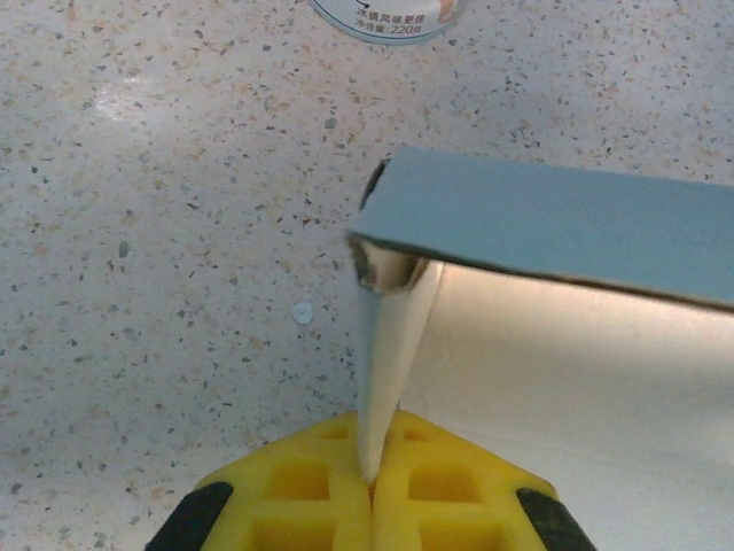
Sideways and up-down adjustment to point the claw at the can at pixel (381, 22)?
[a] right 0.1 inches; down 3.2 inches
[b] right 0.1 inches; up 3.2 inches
b

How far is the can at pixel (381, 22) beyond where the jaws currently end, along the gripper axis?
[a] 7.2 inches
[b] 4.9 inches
b

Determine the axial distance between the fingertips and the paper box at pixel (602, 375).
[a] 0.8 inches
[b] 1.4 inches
b

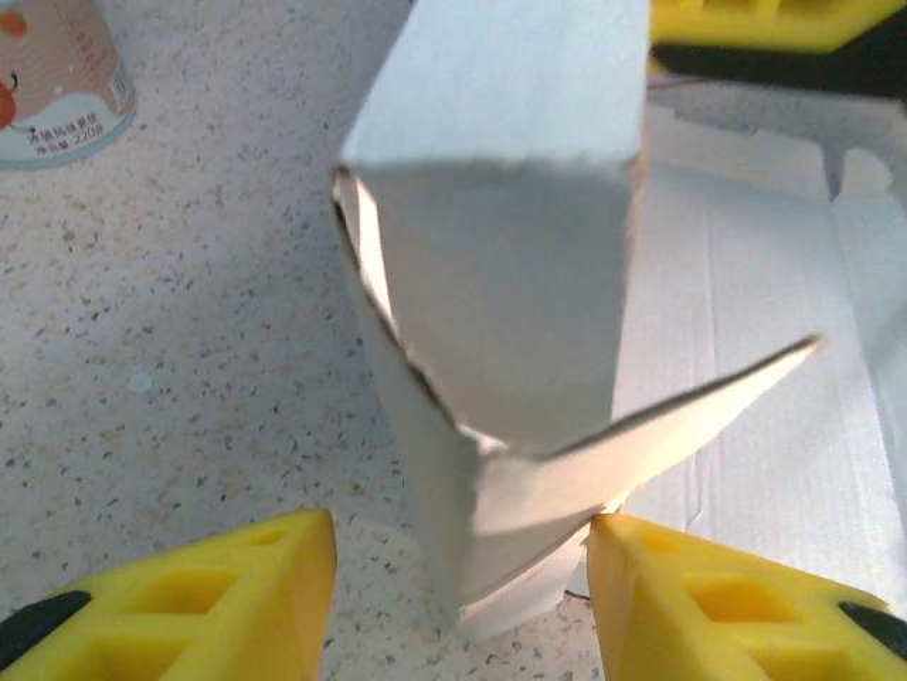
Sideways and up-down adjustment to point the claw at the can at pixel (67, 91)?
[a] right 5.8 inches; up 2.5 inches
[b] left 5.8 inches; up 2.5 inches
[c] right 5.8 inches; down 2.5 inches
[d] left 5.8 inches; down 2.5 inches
b

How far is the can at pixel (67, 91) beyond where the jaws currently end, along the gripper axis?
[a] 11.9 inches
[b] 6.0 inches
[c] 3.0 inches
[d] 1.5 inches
b

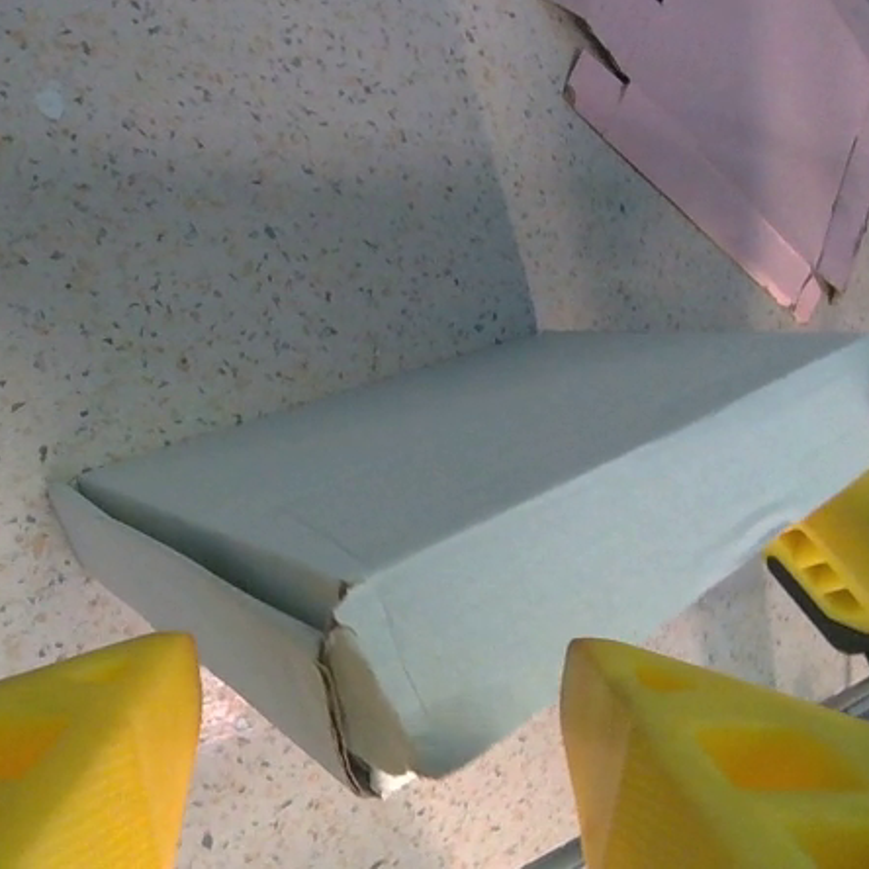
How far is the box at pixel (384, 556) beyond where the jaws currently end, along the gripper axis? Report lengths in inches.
0.8 inches

